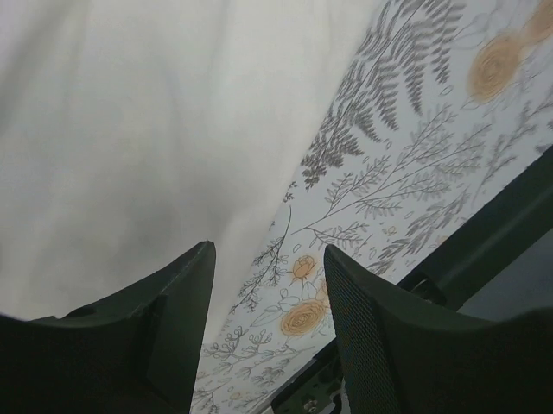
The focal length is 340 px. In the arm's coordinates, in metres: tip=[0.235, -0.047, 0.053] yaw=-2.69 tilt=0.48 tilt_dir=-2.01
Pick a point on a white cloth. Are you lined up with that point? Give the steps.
White cloth: at (160, 121)
Spot straight below the gripper: (235, 199)
Offset right in the image ≈ -0.032 m
Offset up in the image ≈ 0.049 m
Image right, in the arm's axes = (cos(yaw), sin(yaw)) = (cos(-2.69), sin(-2.69)) = (-0.900, -0.436)
Image up, in the arm's axes = (-sin(yaw), cos(yaw)) = (0.436, -0.900)
Move = offset right × image right + offset up × image up = -0.032 × (-0.900, -0.436) + 0.049 × (0.436, -0.900) = (0.050, -0.030) m
New position = tip + move = (0.235, -0.047) + (0.050, -0.030) = (0.285, -0.077) m
Length of the move = √(0.050² + (-0.030)²) = 0.058 m
Lined up (within 0.02 m)? 0.058 ≥ 0.02, so no
